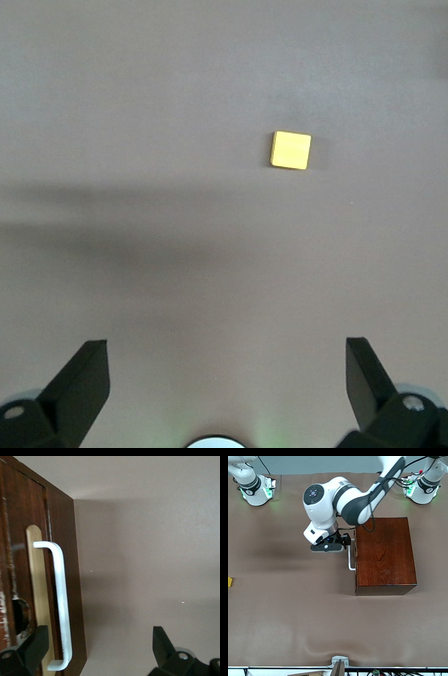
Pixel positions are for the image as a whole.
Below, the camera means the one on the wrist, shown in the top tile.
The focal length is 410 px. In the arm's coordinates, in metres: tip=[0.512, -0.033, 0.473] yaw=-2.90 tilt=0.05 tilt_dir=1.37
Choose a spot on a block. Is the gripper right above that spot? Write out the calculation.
Block: pixel (292, 150)
Going straight down, the gripper lands at: (250, 188)
Error right in the image ≈ 0.062 m
Error up in the image ≈ 0.061 m
Image right, in the arm's axes = (cos(yaw), sin(yaw)) = (cos(-2.90), sin(-2.90)) = (-0.971, -0.239)
Image up, in the arm's axes = (-sin(yaw), cos(yaw)) = (0.239, -0.971)
Move = error right * image right + error up * image up = 0.062 * (-0.971, -0.239) + 0.061 * (0.239, -0.971) = (-0.046, -0.074) m
Goal = tip + move = (0.512, -0.033) + (-0.046, -0.074) = (0.466, -0.107) m
Length of the move = sqrt((-0.046)^2 + (-0.074)^2) = 0.087 m
Lined up (within 0.02 m)? 0.087 >= 0.02, so no
